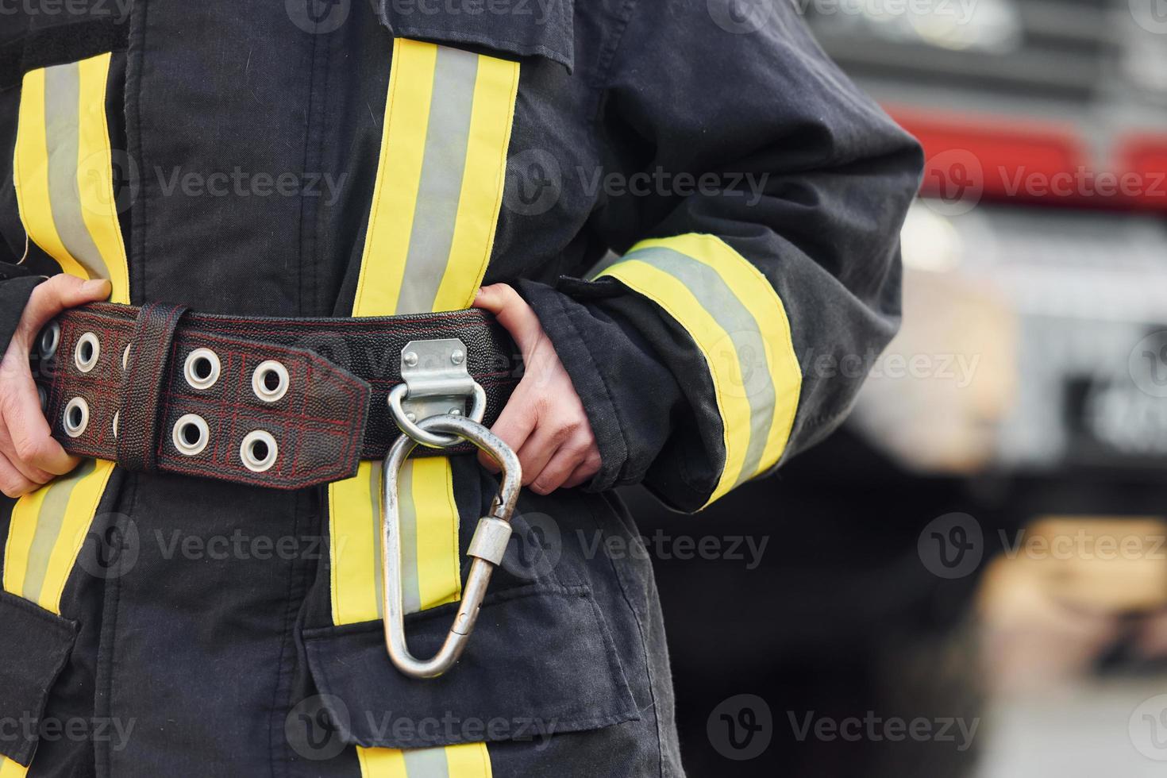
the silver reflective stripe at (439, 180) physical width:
23 mm
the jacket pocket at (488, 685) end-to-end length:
177 mm
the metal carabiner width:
71 mm
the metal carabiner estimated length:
151 mm
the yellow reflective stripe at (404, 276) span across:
71 mm
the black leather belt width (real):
97 mm
